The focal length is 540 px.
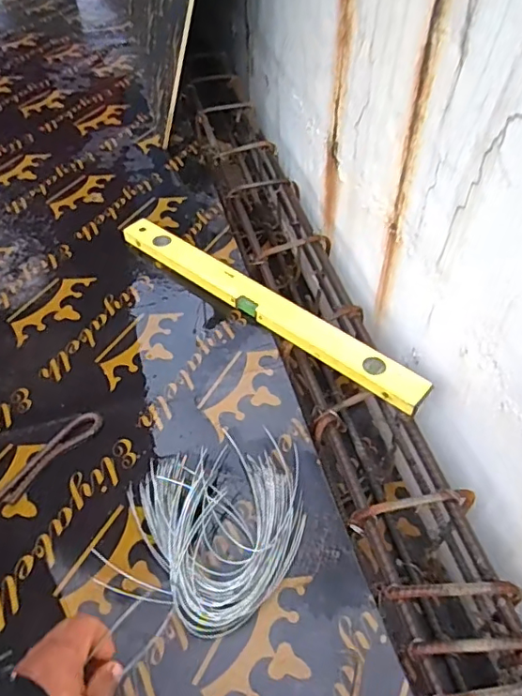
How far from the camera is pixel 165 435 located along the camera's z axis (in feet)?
2.281

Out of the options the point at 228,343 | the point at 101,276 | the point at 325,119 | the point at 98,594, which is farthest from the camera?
the point at 325,119

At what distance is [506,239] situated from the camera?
0.562 meters

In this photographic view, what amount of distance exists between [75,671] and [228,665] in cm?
18.2

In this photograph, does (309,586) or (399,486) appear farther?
(399,486)

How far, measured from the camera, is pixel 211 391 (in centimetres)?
74.3

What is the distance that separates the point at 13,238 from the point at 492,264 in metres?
0.805

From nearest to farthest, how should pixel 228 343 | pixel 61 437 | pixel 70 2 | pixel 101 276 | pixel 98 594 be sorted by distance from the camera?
pixel 98 594 → pixel 61 437 → pixel 228 343 → pixel 101 276 → pixel 70 2

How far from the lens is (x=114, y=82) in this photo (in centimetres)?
142.1

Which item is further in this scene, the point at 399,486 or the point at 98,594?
the point at 399,486

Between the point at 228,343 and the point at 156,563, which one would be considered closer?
the point at 156,563

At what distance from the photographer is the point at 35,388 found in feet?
2.453

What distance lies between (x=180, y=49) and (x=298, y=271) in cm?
51.9

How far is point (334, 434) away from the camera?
2.344 ft

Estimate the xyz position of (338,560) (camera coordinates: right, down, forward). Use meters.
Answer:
(0.085, 0.234, 0.592)

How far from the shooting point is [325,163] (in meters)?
1.036

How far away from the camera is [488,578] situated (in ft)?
1.919

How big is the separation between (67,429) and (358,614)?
0.415 m

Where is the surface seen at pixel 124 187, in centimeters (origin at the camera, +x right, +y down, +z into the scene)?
(-27.5, -32.5, 108.6)

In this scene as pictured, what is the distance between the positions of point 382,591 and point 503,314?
32.7 cm

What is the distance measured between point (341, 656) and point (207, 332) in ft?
1.521

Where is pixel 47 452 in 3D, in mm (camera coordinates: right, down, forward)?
(-268, 131, 677)

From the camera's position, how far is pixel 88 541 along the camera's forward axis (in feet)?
2.001
